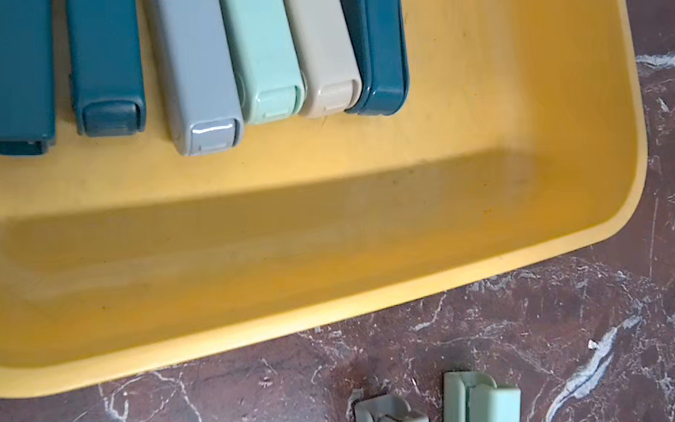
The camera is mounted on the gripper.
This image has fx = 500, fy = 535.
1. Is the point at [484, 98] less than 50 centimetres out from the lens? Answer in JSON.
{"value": true}
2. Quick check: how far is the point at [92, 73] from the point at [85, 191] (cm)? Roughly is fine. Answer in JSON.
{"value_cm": 5}
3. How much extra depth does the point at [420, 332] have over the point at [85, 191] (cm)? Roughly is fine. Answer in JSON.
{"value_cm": 9}
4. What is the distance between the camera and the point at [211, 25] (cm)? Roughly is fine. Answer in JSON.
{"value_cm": 21}
